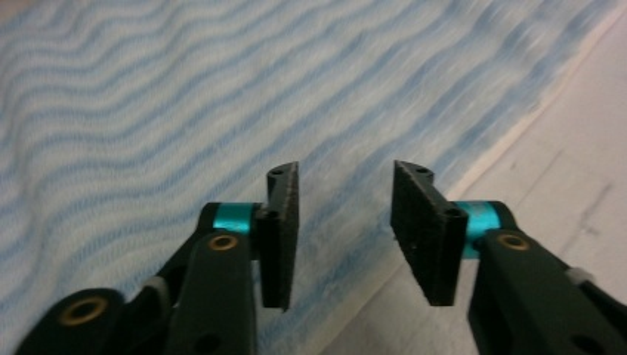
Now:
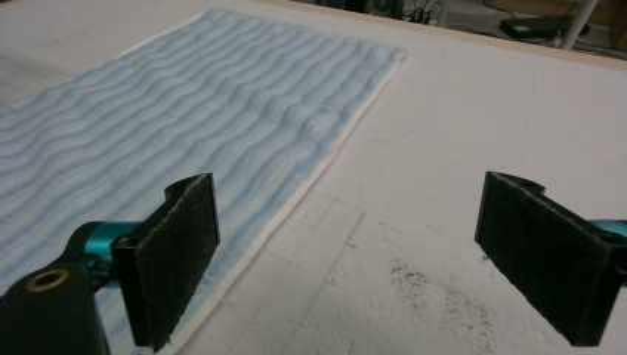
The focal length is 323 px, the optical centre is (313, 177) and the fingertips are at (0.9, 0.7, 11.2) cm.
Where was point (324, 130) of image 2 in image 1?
[546, 46]
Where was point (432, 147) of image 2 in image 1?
out of view
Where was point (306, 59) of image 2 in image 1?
out of view
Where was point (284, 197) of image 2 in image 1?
[492, 136]
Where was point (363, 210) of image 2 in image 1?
[607, 179]
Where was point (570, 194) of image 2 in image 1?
out of view
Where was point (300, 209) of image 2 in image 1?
[508, 157]
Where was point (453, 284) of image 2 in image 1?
out of view
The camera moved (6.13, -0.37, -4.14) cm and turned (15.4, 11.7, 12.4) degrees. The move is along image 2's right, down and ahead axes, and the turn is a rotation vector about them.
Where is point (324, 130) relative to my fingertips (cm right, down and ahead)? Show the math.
In image 1: (546, 46)
Lens distortion: small
Without the rotation = (546, 46) rotated by (-15.4, -11.7, -12.4) degrees = (426, 115)
Parallax in x = 426 − 324 = 102 px
Pixels from centre = 426 − 313 = 113 px
Depth = (focal length × move right − pixels from centre × move ahead) / parallax = (323 × 6.13 − 113 × (-4.14)) / 102 = (1979.99 − (-467.82)) / 102 = 2447.81 / 102 = 24.0 cm
Right of the camera = (x − centre x) × depth / focal length = (324 − 313) × 24.0 / 323 = 0.8 cm
Down from the camera = (y − centre y) × depth / focal length = (130 − 177) × 24.0 / 323 = -3.5 cm
Offset = (right, down, depth) − fingertips = (0.8, -3.5, 24.0) − (0.9, 0.7, 11.2) = (-0.1, -4.2, 12.8) cm
If I closed now, would that point be between the fingertips? no
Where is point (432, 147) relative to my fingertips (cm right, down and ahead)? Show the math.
In image 1: out of view, so can't triangulate
Estimated depth ≈ 22.3 cm
Right of the camera = (x − centre x) × depth / focal length = (432 − 313) × 22.3 / 323 = 8.2 cm
Down from the camera = (y − centre y) × depth / focal length = (147 − 177) × 22.3 / 323 = -2.1 cm
Offset = (right, down, depth) − fingertips = (8.2, -2.1, 22.3) − (0.9, 0.7, 11.2) = (7.3, -2.8, 11.1) cm
If I closed now, would that point be between the fingertips? no
